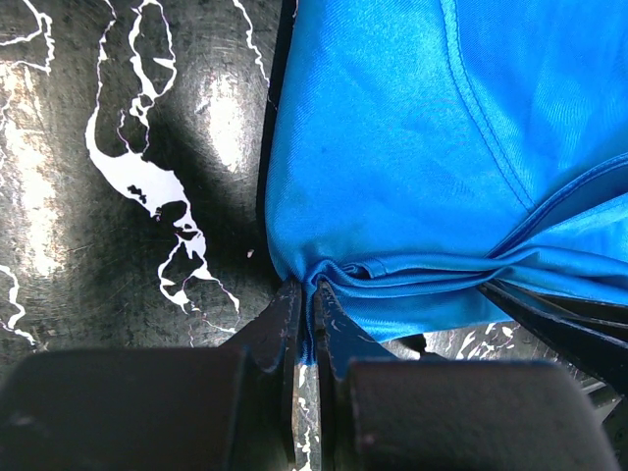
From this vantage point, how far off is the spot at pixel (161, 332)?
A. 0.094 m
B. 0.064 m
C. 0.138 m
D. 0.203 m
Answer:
C
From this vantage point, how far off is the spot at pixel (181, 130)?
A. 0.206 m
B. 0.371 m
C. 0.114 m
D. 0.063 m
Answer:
C
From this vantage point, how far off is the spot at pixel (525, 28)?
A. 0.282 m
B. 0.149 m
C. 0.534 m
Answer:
B
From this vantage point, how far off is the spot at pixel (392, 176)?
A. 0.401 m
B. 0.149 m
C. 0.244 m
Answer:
B
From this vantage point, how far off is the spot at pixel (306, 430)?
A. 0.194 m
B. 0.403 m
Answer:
A
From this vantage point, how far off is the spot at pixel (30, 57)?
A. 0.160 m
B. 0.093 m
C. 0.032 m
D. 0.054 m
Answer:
B
